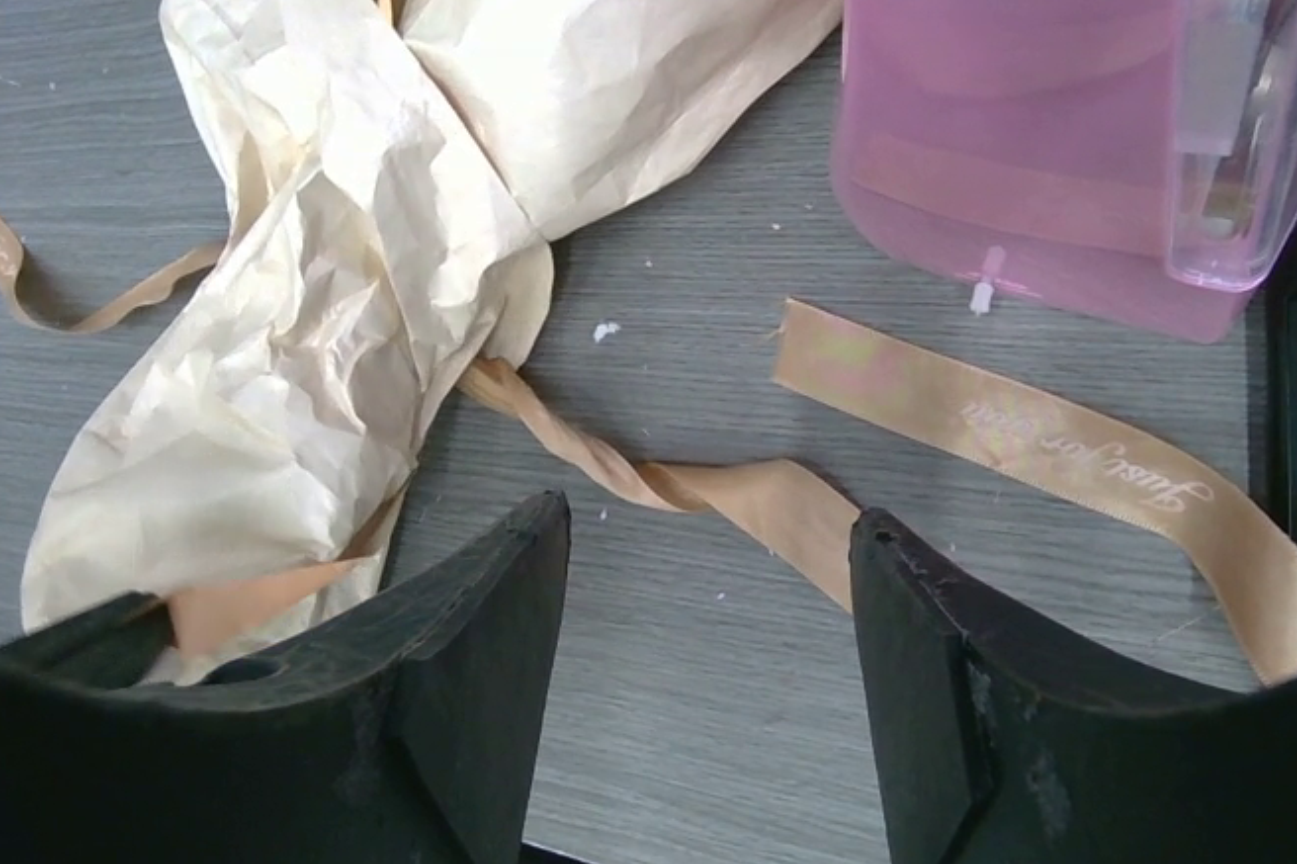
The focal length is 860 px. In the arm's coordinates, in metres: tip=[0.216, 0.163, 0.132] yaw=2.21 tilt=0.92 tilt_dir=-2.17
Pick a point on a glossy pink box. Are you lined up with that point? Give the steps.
Glossy pink box: pixel (1092, 89)
Where the gripper would land if it went straight down: (868, 470)
Error right in the picture ≈ 0.062 m
Error up in the picture ≈ 0.060 m
Picture right, in the arm's axes = (cos(yaw), sin(yaw)) = (cos(2.21), sin(2.21)) = (-0.597, 0.803)
Picture up, in the arm's axes = (-sin(yaw), cos(yaw)) = (-0.803, -0.597)
Move = error right × picture right + error up × picture up = 0.062 × (-0.597, 0.803) + 0.060 × (-0.803, -0.597) = (-0.085, 0.014) m
New position = tip + move = (0.216, 0.163) + (-0.085, 0.014) = (0.131, 0.177) m
Distance to move = √((-0.085)² + 0.014²) = 0.086 m
Lined up (within 0.02 m)? 0.086 ≥ 0.02, so no
